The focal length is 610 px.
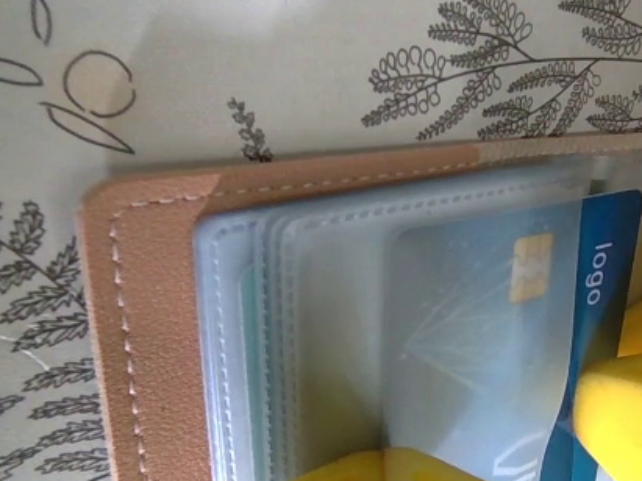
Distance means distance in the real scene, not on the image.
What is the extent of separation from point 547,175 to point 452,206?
0.073 ft

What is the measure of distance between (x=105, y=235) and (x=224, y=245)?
0.045 ft

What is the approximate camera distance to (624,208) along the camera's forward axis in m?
0.107

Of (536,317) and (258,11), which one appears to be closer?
(258,11)

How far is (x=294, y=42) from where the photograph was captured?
0.261 feet

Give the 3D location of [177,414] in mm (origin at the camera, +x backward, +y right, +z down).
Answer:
(-83, -19, 23)

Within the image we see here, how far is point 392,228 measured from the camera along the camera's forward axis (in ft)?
0.275

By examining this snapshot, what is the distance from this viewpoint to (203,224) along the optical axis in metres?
0.076

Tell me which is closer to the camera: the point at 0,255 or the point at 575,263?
the point at 0,255

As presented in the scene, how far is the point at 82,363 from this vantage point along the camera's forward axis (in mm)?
79

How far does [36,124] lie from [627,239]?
98 millimetres

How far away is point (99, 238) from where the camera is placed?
73 millimetres

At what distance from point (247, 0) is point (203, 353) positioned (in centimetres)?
4.5

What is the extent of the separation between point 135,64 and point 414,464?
0.062 meters

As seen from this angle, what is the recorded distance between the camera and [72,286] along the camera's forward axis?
2.97 inches

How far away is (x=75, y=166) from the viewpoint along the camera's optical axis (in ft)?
0.235

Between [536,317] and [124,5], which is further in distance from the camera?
[536,317]

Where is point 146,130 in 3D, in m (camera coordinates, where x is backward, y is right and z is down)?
(-0.074, -0.021, -0.013)

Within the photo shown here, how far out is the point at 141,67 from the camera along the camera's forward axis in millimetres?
72

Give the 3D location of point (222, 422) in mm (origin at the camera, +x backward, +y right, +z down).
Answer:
(-84, -13, 25)
